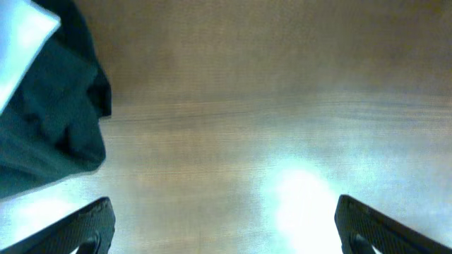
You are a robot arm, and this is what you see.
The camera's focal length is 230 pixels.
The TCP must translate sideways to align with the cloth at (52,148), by 4.8 inches to the left.
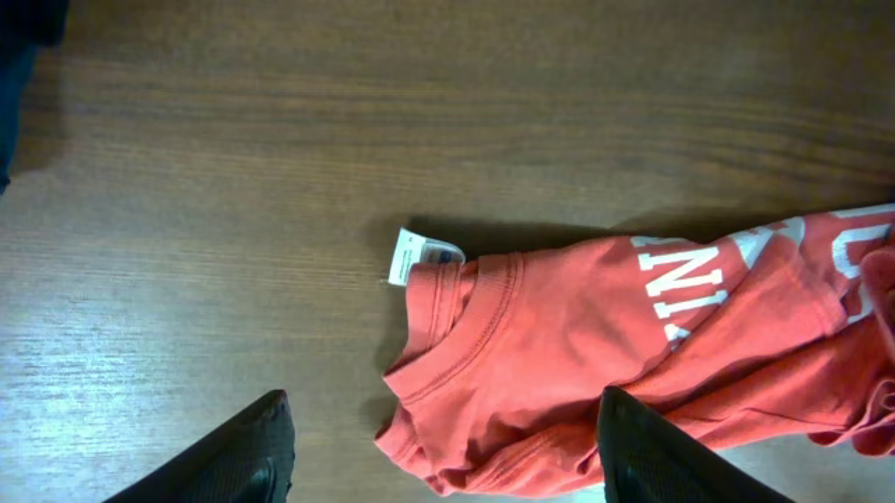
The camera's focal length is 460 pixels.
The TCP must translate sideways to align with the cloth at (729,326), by 6.0 inches to the right.
